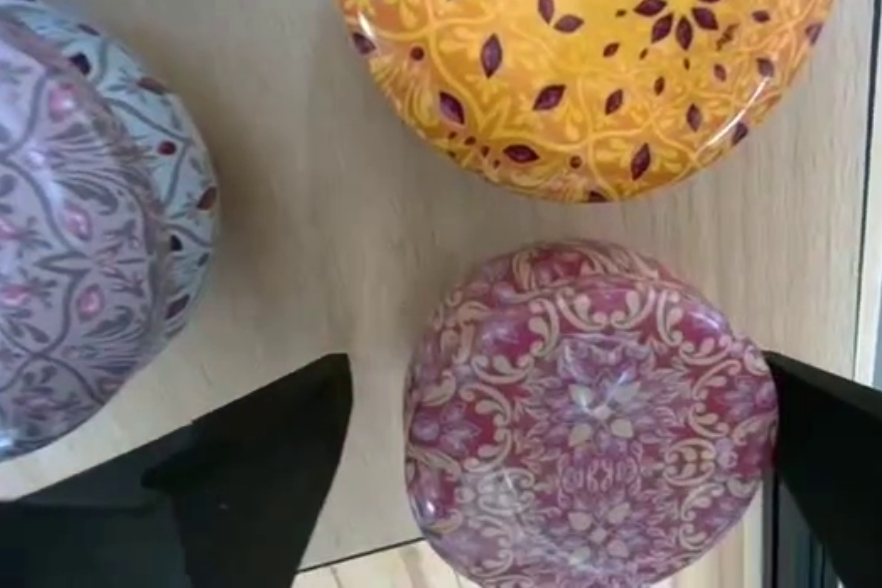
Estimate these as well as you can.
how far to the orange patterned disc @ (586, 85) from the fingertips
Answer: 6.1 centimetres
